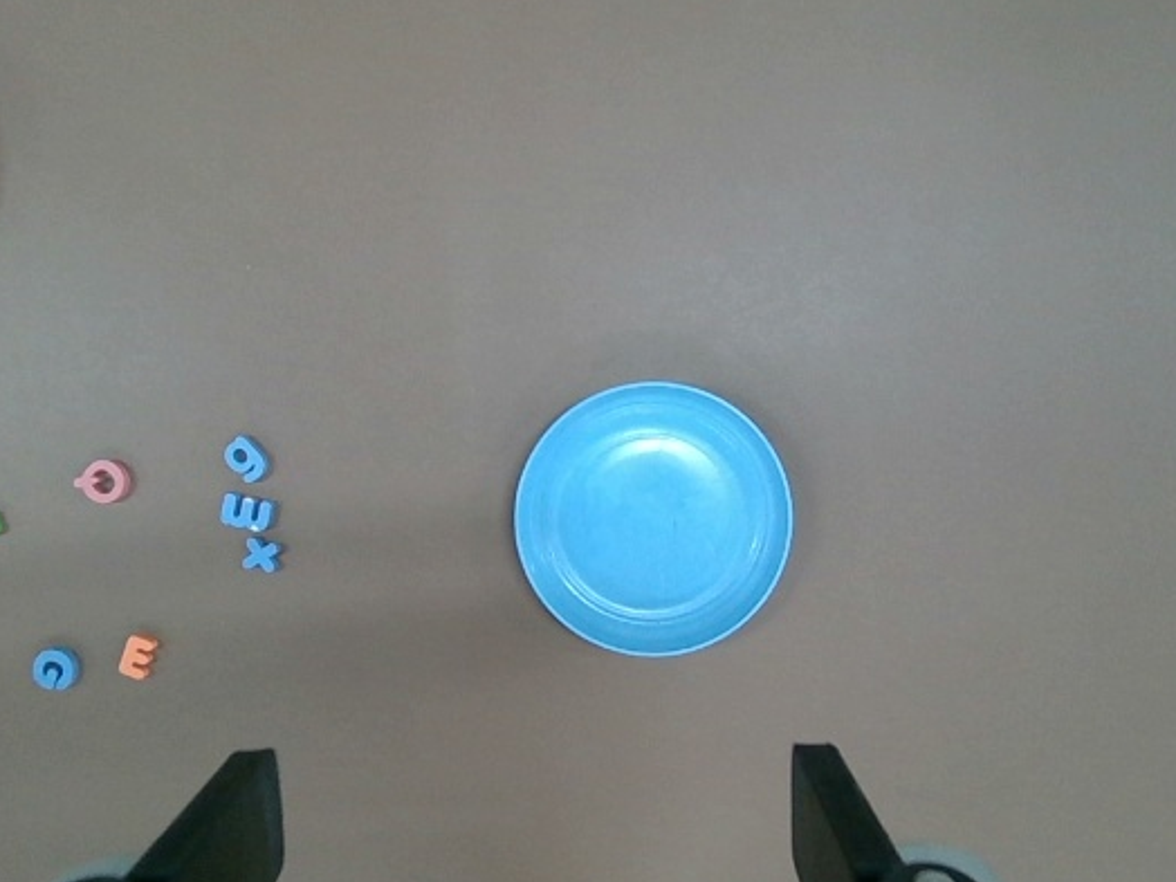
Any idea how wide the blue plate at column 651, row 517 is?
19.8 centimetres
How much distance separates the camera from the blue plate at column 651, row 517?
64.0 centimetres
